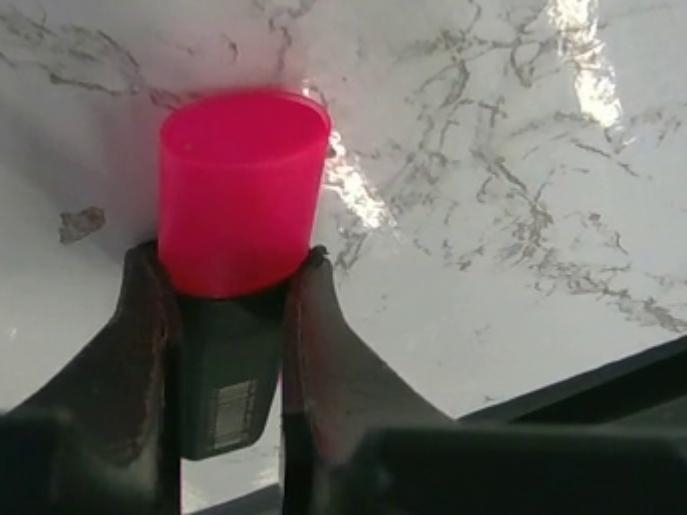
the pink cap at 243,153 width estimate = 24 millimeters.
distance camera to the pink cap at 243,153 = 110 millimeters.
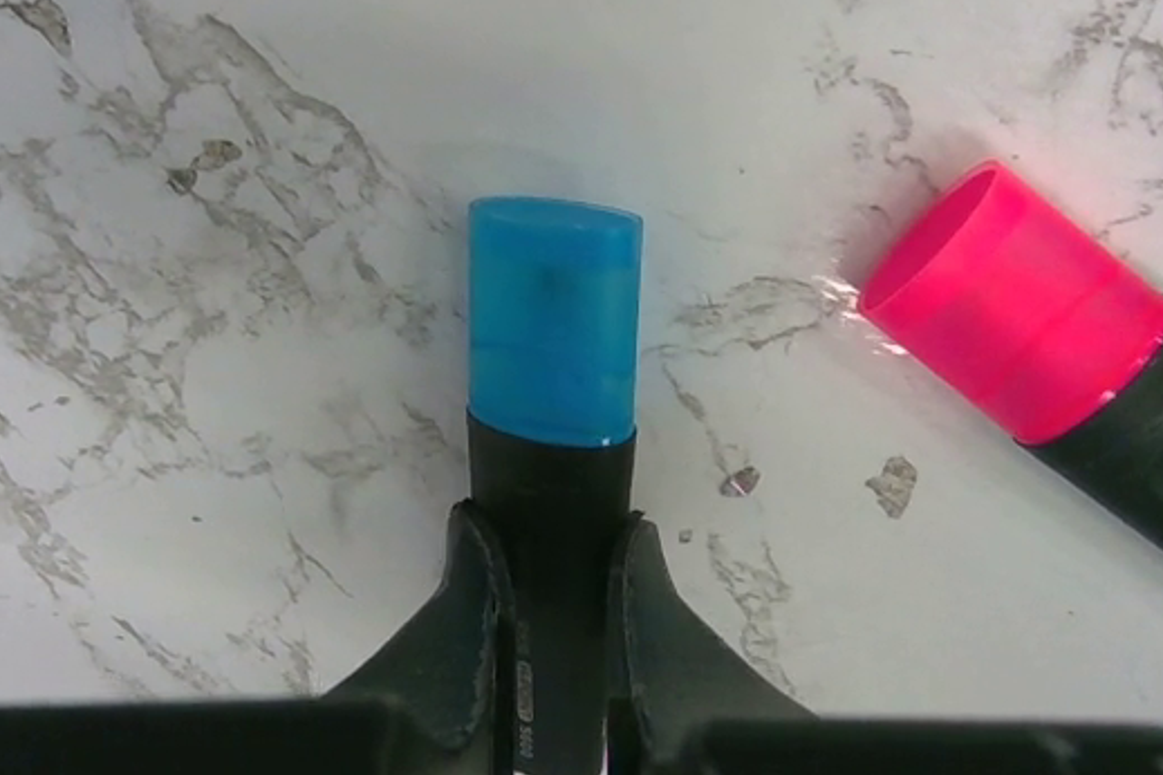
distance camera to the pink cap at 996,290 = 113 millimeters.
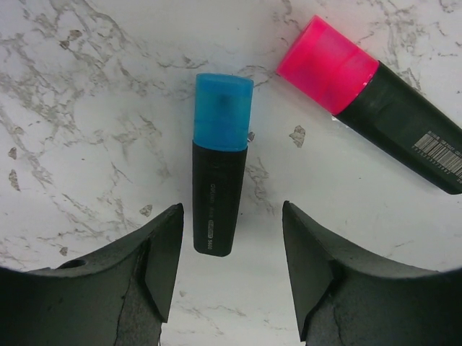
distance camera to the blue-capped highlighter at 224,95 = 117 millimeters.
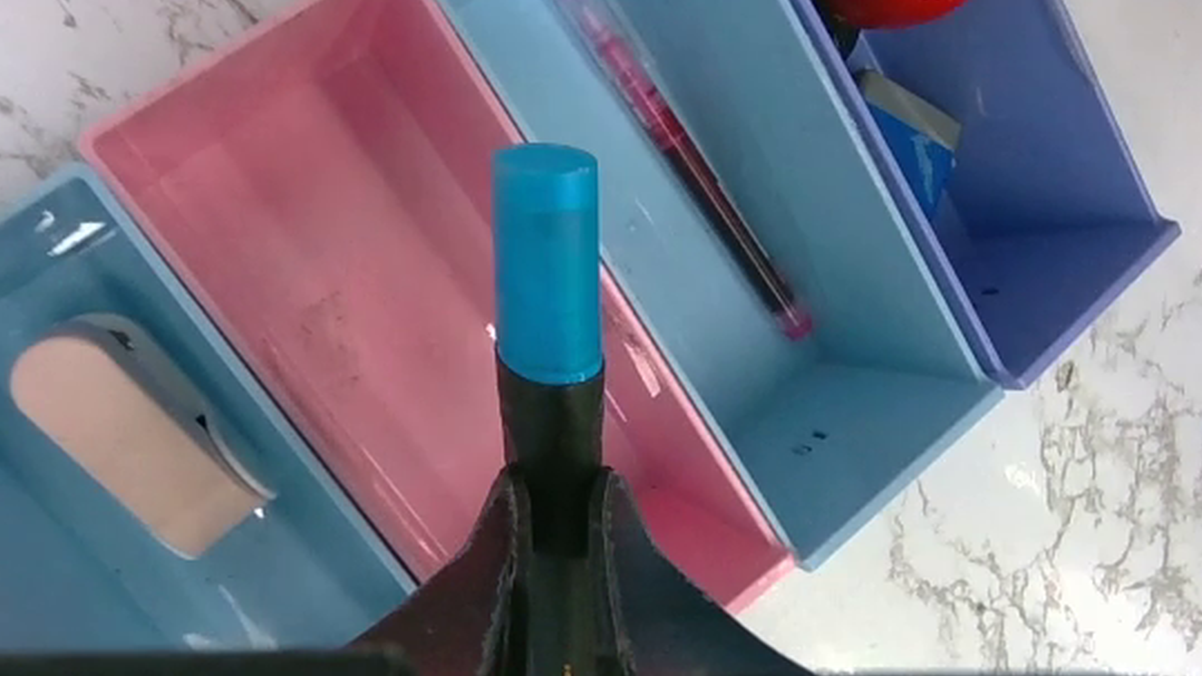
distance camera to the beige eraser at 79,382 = 189 millimeters.
